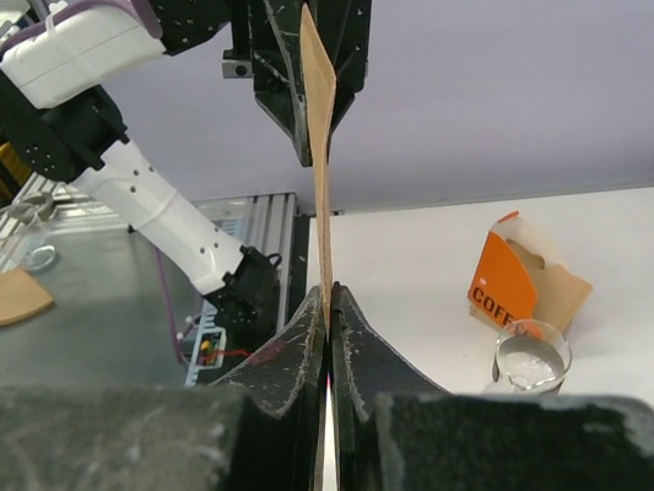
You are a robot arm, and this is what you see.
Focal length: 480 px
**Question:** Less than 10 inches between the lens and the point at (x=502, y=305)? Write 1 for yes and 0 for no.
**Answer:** 0

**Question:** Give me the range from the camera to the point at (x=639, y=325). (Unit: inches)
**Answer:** 24.6 inches

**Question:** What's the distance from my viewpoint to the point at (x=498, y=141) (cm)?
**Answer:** 82.4 centimetres

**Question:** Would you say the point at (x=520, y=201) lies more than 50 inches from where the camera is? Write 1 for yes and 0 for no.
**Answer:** 0

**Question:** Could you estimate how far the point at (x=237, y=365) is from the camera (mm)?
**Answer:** 663 millimetres

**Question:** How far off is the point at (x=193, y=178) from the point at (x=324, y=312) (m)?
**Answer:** 0.828 metres

